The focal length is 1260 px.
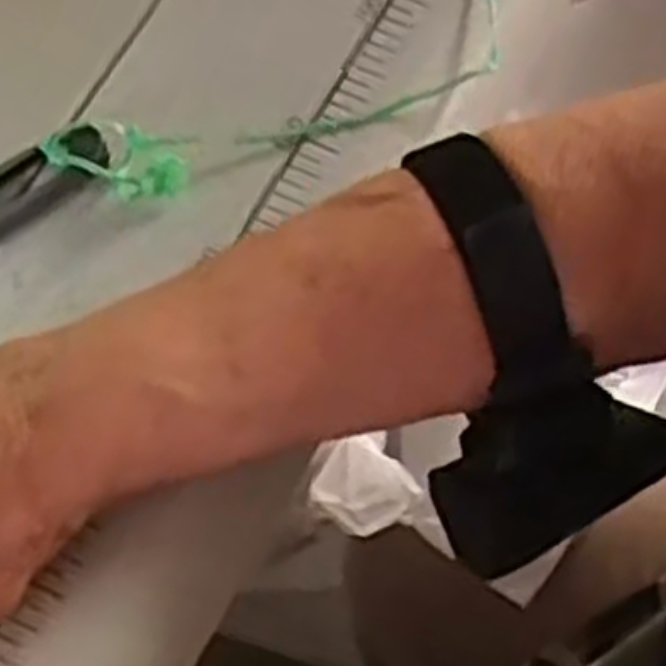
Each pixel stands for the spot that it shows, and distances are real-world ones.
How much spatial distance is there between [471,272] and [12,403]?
0.384 feet

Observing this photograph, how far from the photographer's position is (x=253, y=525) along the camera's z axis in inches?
13.57

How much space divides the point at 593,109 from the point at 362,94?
81 mm

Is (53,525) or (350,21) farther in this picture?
(350,21)

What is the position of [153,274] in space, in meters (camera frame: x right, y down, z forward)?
(-0.052, -0.017, 0.375)

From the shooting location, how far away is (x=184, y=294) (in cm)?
32.3

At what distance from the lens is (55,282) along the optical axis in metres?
0.375

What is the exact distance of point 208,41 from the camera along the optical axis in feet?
1.311

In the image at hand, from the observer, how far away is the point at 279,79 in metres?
0.393

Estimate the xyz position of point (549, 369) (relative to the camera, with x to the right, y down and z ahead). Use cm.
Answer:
(5.8, 1.0, 33.5)

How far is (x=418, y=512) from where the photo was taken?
542mm

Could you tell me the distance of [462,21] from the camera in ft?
1.291

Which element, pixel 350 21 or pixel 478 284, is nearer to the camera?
pixel 478 284

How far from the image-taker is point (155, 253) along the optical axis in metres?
0.377

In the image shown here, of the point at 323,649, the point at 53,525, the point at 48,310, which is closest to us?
the point at 53,525

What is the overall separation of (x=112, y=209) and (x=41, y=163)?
2.6 cm

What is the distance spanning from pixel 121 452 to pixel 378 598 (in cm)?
35.8

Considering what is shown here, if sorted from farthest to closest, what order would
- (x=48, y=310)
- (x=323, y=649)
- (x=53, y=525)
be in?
1. (x=323, y=649)
2. (x=48, y=310)
3. (x=53, y=525)

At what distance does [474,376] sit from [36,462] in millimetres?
111

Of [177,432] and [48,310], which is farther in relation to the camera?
[48,310]

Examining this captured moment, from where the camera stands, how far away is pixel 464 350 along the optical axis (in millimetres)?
323

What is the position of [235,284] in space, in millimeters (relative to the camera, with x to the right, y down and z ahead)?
(-24, -12, 321)
